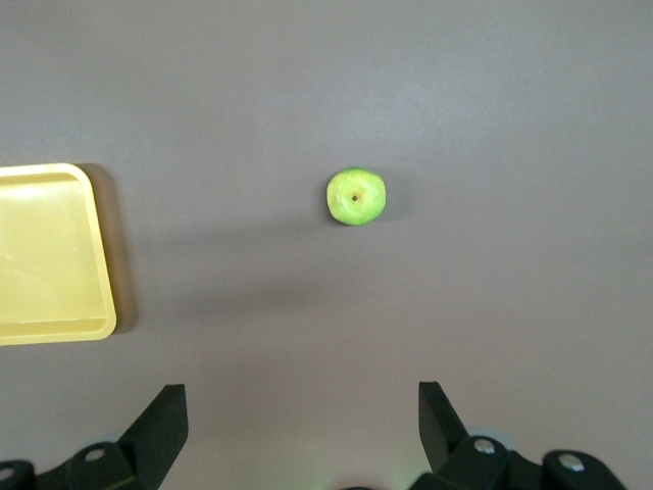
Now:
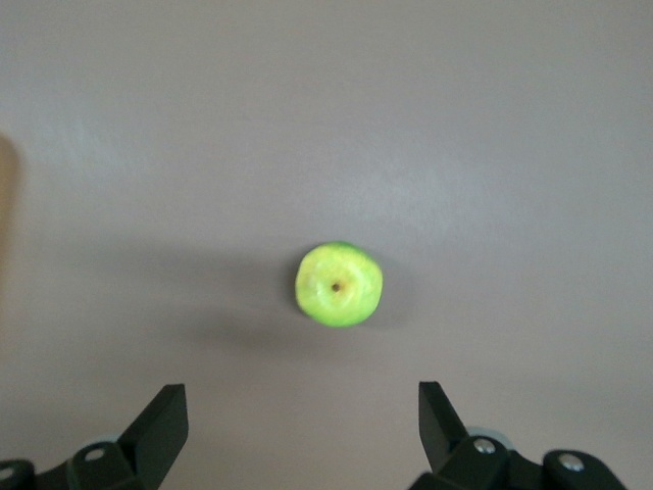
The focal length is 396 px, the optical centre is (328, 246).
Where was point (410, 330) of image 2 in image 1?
[414, 214]
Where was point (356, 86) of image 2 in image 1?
[328, 51]
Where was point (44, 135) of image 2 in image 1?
[123, 155]
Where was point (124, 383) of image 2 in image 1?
[233, 305]
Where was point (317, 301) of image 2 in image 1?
[345, 211]
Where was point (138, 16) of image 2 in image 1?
[158, 48]
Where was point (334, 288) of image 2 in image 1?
[353, 199]
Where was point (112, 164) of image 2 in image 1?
[176, 161]
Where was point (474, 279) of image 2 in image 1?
[450, 166]
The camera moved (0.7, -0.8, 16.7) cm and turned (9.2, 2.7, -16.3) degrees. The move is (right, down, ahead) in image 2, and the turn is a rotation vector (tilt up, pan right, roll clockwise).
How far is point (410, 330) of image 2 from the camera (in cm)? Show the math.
In image 1: (414, 214)
Lens distortion: small
Corrected for the turn = (414, 214) rotated by (-9.2, -2.7, 16.3) degrees = (392, 300)
Parallax in y = 300 − 330 = -30 px
Pixels from centre = 300 − 246 = 54 px
Depth = (focal length × move down − pixels from centre × move ahead) ÷ parallax = (396 × (-0.8) − 54 × 16.7) ÷ (-30) = (-316.8 − 901.8) ÷ (-30) = -1218.6 ÷ (-30) = 40.6 cm
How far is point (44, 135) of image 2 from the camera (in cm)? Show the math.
In image 1: (123, 155)
Lens distortion: small
Corrected for the turn = (123, 155) rotated by (-9.2, -2.7, 16.3) degrees = (132, 163)
Parallax in x = 132 − 44 = 88 px
Pixels from centre = 132 − 328 = -196 px
Depth = (focal length × move right − pixels from centre × move ahead) ÷ parallax = (396 × 0.7 − (-196) × 16.7) ÷ 88 = (277.2 − (-3273.2)) ÷ 88 = 3550.4 ÷ 88 = 40.3 cm
